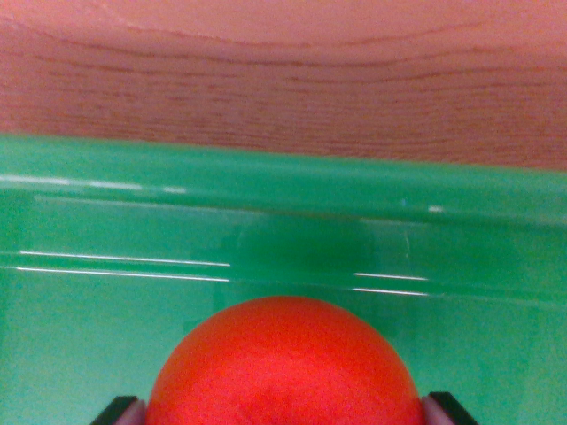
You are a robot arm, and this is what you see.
the point at column 300, row 97 range from camera (m): 0.24
viewer distance to the point at column 127, row 39 (m): 0.24
distance from camera to the point at column 554, row 152 (m): 0.24
the point at column 311, row 267 distance from viewpoint (m): 0.23
